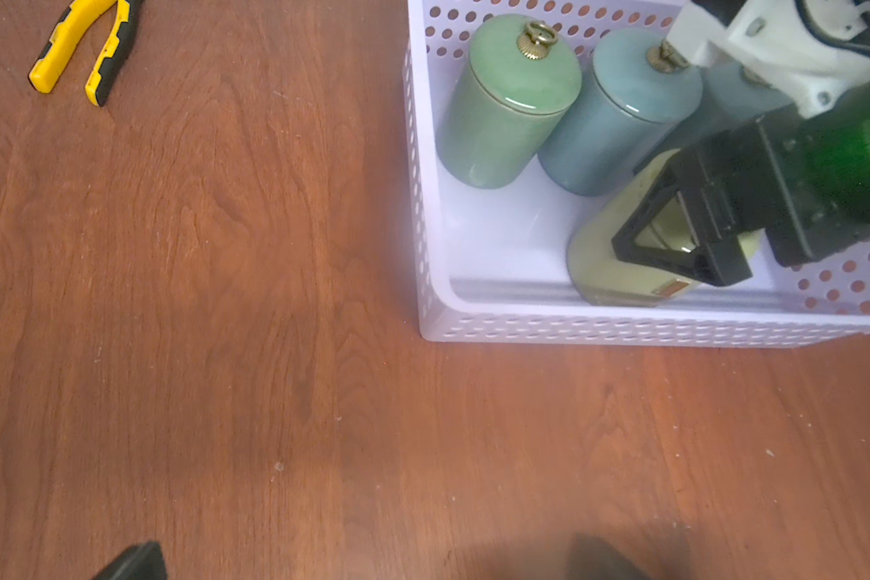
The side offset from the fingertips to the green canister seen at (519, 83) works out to 9.6 cm right.
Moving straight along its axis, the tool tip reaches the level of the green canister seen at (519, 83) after 24.9 cm.
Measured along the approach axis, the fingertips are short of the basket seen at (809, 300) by 24.7 cm.
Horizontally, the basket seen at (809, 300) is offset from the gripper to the right.
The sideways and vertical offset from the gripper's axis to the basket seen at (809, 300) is 34.7 cm right and 6.3 cm down.
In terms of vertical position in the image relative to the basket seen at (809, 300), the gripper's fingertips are further down.
